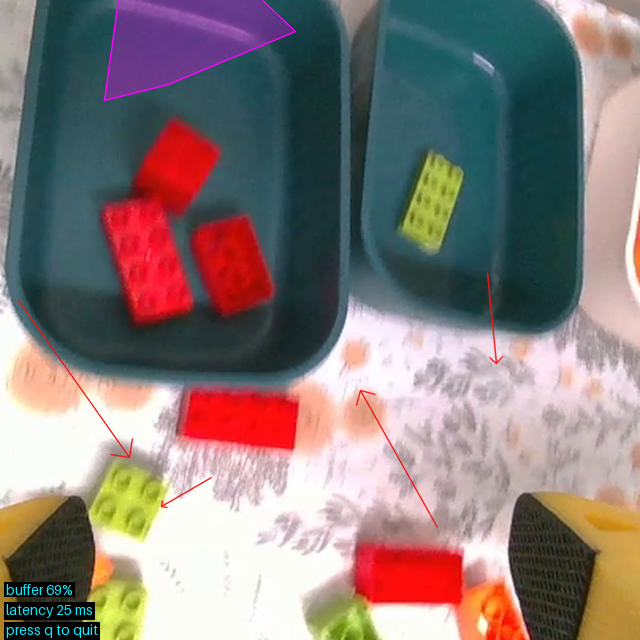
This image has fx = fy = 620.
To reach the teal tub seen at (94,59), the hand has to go left.
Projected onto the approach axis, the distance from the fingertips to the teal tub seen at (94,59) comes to 31.0 cm.
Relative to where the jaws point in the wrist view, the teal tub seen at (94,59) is 4.1 cm up.
